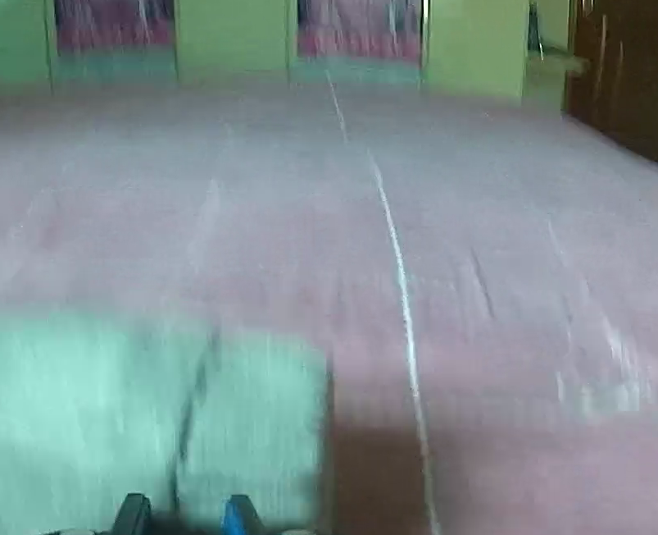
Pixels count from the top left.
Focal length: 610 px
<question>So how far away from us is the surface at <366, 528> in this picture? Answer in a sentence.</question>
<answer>It's roughly 21.3 cm from the lens.</answer>
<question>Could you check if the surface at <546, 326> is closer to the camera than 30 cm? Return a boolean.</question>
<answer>false</answer>
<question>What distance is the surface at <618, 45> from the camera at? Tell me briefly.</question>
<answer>Approximately 251.9 cm.</answer>
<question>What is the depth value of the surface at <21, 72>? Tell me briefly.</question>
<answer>Estimated at 181.5 cm.</answer>
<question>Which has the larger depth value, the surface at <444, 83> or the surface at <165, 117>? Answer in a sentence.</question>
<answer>I think the surface at <444, 83>.</answer>
